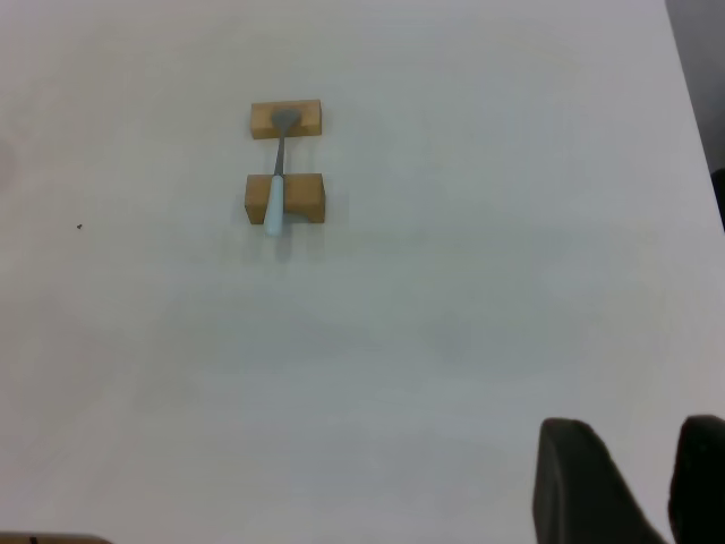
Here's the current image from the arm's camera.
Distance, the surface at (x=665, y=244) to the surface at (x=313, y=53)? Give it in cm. The distance is about 36.1 centimeters.
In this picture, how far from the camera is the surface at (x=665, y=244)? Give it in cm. 54.1 centimeters from the camera.
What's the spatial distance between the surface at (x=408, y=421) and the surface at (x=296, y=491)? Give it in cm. I get 8.9 centimeters.
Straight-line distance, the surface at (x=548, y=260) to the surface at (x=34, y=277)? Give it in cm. roughly 40.5 centimeters
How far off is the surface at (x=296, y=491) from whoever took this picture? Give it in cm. 45.9 centimeters or so.
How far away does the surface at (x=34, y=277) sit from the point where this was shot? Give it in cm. I'd estimate 55.2 centimeters.
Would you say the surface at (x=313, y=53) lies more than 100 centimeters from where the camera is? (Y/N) N.
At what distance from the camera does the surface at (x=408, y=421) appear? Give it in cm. I'd estimate 47.9 centimeters.
